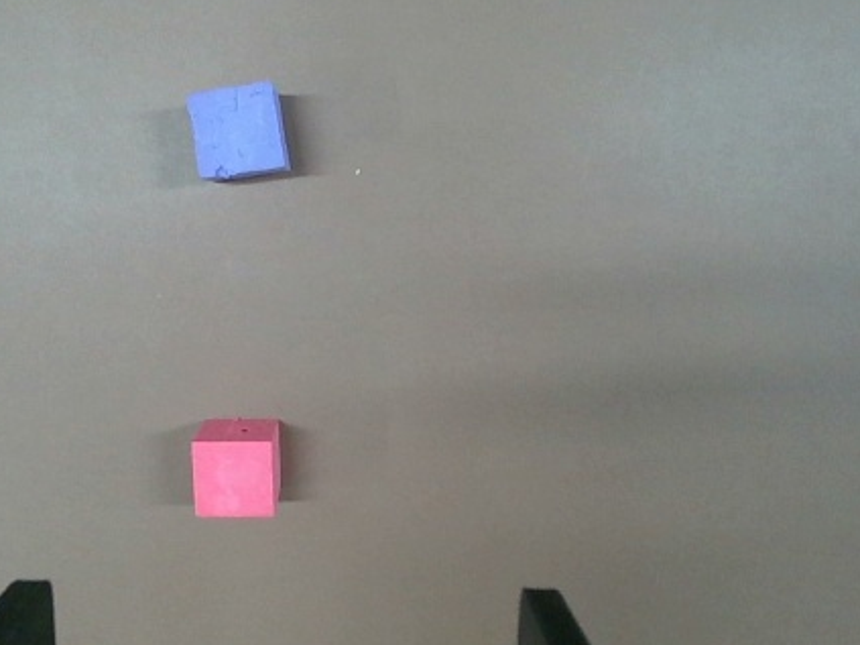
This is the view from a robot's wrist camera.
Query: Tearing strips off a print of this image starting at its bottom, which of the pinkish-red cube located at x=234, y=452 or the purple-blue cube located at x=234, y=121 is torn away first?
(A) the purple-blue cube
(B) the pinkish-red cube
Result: (B) the pinkish-red cube
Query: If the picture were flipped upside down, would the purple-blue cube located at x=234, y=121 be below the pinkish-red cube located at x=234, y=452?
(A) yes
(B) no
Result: (A) yes
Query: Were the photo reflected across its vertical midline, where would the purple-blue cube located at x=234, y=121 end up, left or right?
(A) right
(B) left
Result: (A) right
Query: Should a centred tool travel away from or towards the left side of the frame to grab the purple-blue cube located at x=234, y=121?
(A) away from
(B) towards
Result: (B) towards
